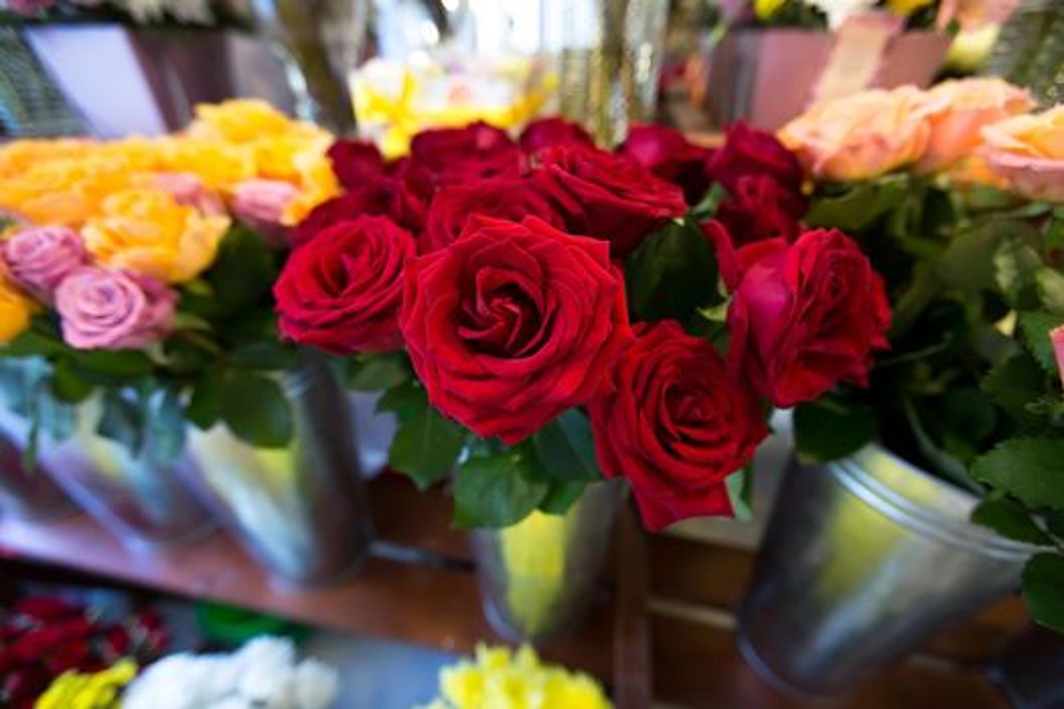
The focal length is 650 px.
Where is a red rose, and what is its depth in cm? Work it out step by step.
Position in the image: (513, 325)
Edge pixels: (418, 371), (619, 272)
Size in pixels = sqrt((619 - 418)^2 + (371 - 272)^2) = 224 px
True size ≈ 8.5 cm
Depth = focal length * true size / size in pixels = 650 * 8.5 / 224 = 24.7 cm
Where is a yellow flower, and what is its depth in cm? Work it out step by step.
Position in the image: (155, 235)
Edge pixels: (86, 225), (217, 246)
Size in pixels = sqrt((217 - 86)^2 + (246 - 225)^2) = 133 px
True size ≈ 7.9 cm
Depth = focal length * true size / size in pixels = 650 * 7.9 / 133 = 38.6 cm
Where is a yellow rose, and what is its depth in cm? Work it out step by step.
Position in the image: (860, 134)
Edge pixels: (787, 146), (927, 120)
Size in pixels = sqrt((927 - 787)^2 + (146 - 120)^2) = 142 px
True size ≈ 8.0 cm
Depth = focal length * true size / size in pixels = 650 * 8.0 / 142 = 36.6 cm
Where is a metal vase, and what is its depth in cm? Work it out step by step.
Position in the image: (866, 572)
Edge pixels: (740, 641), (975, 503)
Size in pixels = sqrt((975 - 740)^2 + (641 - 503)^2) = 273 px
True size ≈ 17.3 cm
Depth = focal length * true size / size in pixels = 650 * 17.3 / 273 = 41.2 cm
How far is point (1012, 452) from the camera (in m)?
0.289
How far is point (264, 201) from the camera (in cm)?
43.0
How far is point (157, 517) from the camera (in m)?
0.583
